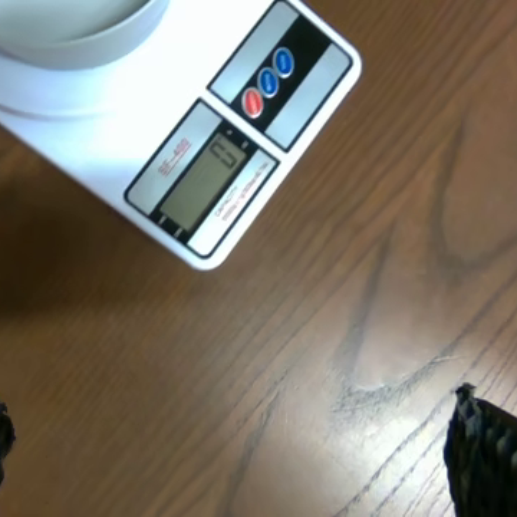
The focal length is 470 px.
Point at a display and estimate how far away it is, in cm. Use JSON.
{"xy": [220, 160], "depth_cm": 24.8}
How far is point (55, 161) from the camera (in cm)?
23.8
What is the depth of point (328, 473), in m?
0.257
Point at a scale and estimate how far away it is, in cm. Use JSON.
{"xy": [178, 128], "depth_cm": 24.4}
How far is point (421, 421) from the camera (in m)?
0.263
